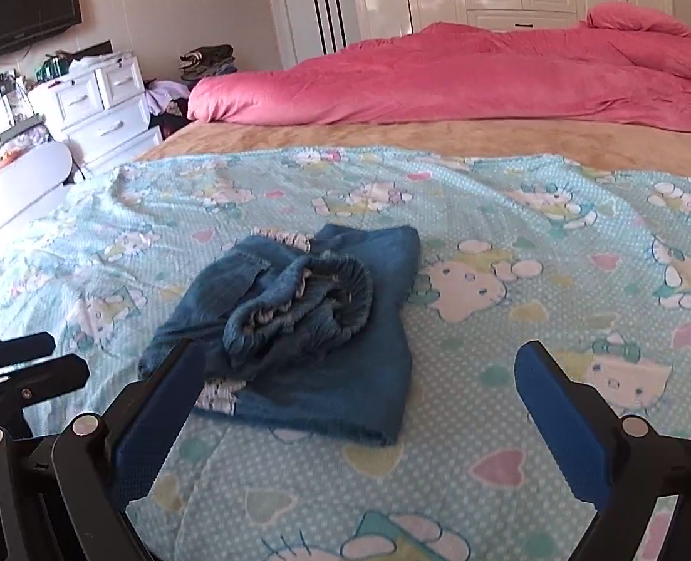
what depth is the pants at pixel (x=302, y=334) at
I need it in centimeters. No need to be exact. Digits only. 27
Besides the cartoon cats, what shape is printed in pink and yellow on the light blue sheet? Hearts
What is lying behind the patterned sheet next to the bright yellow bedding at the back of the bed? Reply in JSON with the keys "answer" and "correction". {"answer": "a brown or tan bed surface", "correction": "the bedding at the back is pink, not yellow"}
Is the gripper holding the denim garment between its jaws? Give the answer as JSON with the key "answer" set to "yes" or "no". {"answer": "no"}
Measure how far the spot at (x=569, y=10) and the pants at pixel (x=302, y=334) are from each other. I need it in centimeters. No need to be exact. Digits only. 280
